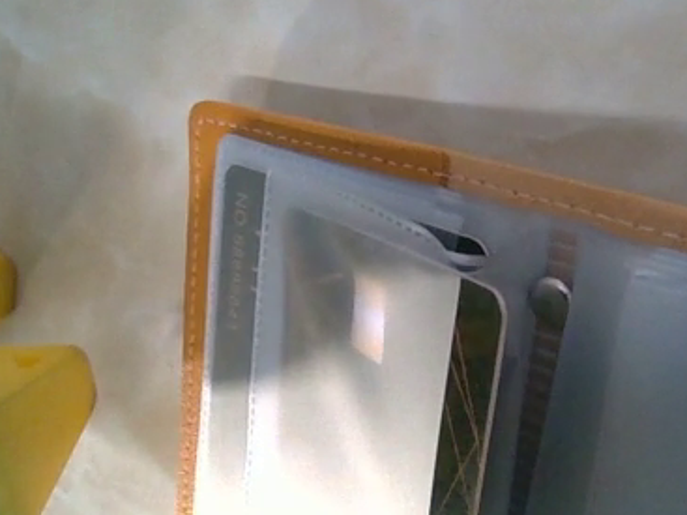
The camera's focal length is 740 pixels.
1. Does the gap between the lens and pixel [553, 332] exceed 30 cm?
No
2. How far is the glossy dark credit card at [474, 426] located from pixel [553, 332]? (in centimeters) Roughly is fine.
2 cm
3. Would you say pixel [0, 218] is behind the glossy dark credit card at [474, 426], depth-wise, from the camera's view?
Yes
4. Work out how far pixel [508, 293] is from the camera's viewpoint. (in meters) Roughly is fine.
0.11 m
